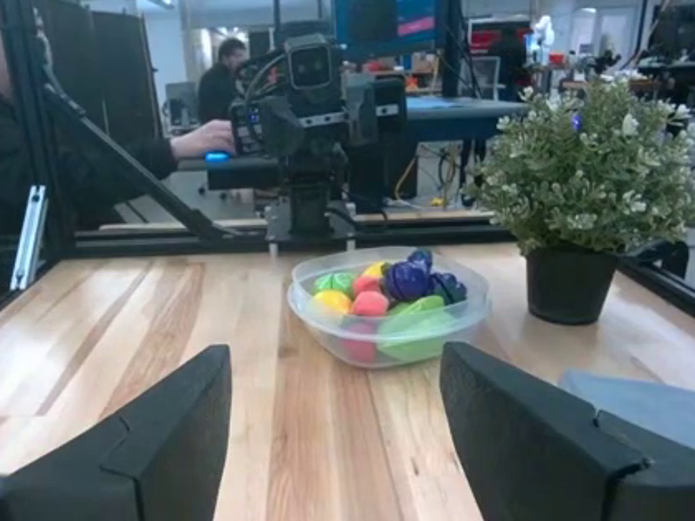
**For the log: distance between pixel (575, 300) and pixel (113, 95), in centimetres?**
384.6 centimetres

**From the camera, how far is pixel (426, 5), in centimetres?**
103.0 centimetres

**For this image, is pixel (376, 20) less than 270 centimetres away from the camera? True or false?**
true

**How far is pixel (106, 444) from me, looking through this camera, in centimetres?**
6.2 centimetres

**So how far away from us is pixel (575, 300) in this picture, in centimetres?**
52.6 centimetres

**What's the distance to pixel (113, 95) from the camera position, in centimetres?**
366.3 centimetres

